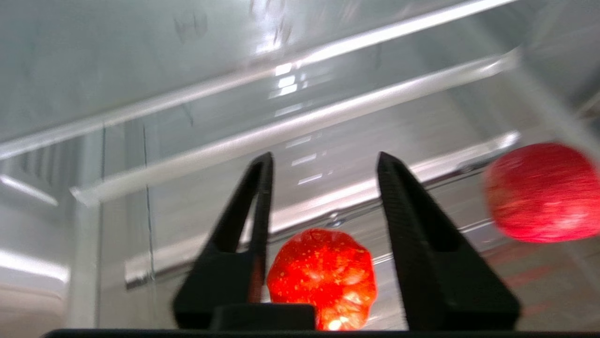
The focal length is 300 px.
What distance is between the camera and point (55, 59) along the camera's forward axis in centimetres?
15.1

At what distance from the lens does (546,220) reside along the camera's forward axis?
0.21 metres

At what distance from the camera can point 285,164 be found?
1.041 ft

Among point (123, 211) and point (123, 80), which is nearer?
point (123, 80)

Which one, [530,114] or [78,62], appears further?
[530,114]

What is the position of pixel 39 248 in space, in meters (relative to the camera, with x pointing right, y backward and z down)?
(-0.225, -0.257, 0.065)

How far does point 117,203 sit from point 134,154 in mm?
75

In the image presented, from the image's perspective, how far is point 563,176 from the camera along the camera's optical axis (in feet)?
0.67

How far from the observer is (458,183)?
0.36 meters

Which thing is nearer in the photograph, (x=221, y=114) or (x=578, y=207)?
(x=578, y=207)

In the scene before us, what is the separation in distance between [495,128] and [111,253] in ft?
1.41

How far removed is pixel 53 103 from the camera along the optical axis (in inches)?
6.53

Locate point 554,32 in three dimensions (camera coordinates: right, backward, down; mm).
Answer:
(204, -241, -112)

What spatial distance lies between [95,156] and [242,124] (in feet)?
0.53

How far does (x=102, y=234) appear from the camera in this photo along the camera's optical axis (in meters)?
0.29

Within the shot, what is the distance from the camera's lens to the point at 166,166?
11.09 inches

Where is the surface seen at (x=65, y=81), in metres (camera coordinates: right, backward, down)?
(-0.127, -0.160, -0.048)

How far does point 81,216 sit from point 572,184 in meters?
0.39

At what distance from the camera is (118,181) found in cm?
28.4

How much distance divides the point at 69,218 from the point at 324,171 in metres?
0.24

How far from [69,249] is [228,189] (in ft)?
0.48
